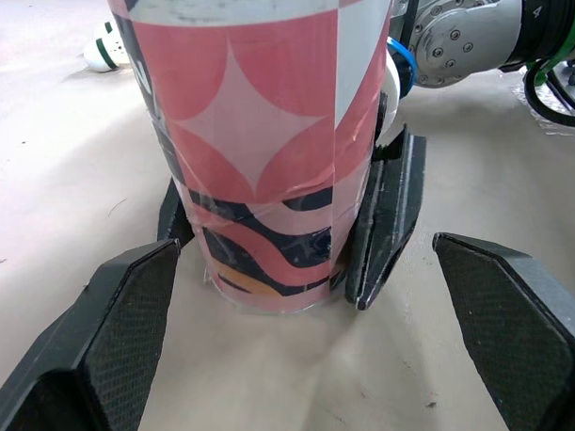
[request] Camera distance of pixel (546,155)? [mm]
[reply] 201 mm
[request] I want to know how far pixel (265,167) is from the camera. [mm]
[reply] 83 mm
[request] Is pixel (178,205) less than 60 mm out from the lens? Reply YES or NO.
[reply] NO
[request] Find the distance between pixel (546,155) and pixel (422,75). [mm]
[reply] 84 mm
